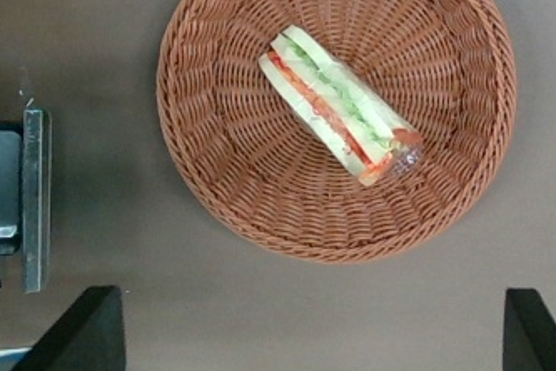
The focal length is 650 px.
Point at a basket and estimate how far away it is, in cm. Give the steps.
Position in the image: (221, 22)
Opposite edges: (168, 145), (508, 31)
Span in pixels = sqrt((508 - 168)^2 + (145 - 31)^2) = 359 px
Real span: about 29.5 cm
Distance from the camera = focal length * real span / span in pixels = 650 * 29.5 / 359 = 53.4 cm
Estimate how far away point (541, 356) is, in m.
0.117
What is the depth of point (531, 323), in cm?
12.9
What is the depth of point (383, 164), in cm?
46.9
